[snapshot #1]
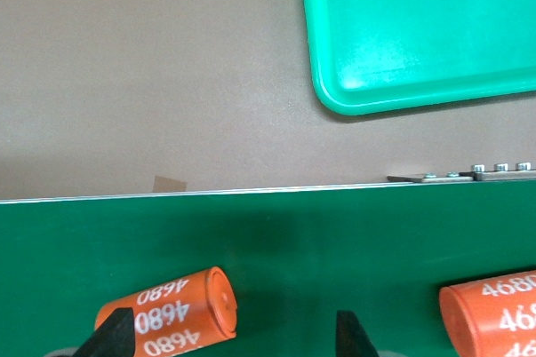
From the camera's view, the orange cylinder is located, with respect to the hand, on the left.
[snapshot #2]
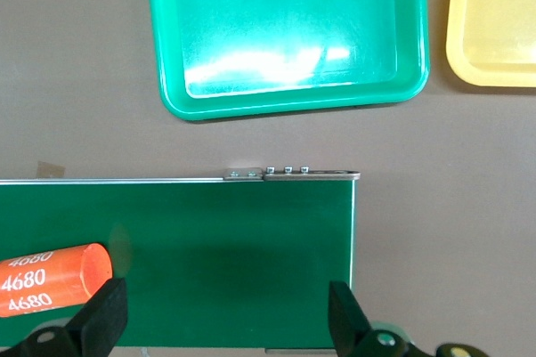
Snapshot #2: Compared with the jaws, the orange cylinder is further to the left in the image.
